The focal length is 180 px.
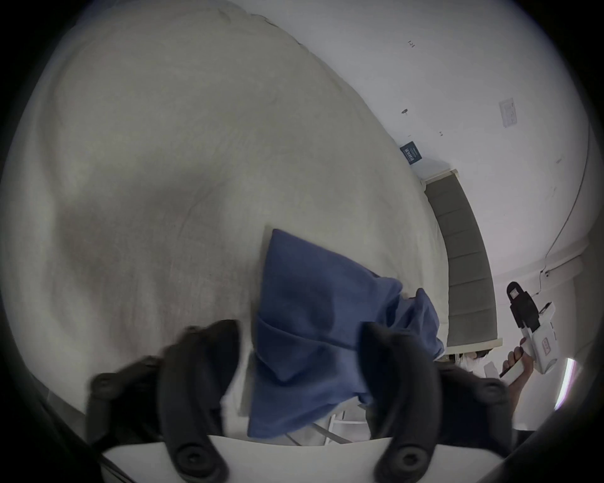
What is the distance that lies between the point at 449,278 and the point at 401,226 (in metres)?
0.760

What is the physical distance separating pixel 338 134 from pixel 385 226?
0.176m

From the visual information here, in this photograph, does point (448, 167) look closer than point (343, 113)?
No

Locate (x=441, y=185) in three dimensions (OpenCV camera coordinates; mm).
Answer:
(1005, -415, 1001)

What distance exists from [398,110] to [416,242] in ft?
2.901

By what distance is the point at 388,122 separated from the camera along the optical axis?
0.858 metres

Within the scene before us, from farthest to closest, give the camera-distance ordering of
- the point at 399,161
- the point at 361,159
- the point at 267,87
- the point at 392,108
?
the point at 392,108 → the point at 399,161 → the point at 361,159 → the point at 267,87

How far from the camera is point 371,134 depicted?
43.6 centimetres

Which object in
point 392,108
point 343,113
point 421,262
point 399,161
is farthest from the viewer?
point 392,108

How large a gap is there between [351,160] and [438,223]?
1.039 meters

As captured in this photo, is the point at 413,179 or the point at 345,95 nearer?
the point at 345,95

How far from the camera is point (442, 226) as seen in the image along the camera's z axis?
2.968ft

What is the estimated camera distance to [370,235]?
0.234 meters

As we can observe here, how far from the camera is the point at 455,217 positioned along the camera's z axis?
85.5 cm

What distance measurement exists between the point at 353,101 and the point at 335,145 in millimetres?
446

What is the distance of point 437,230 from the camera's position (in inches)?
34.60

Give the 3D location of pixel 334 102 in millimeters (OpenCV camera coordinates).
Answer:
(71, -313, 318)

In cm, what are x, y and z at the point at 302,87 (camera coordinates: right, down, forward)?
(0.0, -27.3, 23.9)

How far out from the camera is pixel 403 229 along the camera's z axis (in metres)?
0.362

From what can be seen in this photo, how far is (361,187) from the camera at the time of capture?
255mm

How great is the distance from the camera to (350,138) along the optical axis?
296 mm

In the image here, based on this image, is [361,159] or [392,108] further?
[392,108]

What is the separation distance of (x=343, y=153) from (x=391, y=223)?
0.158 metres
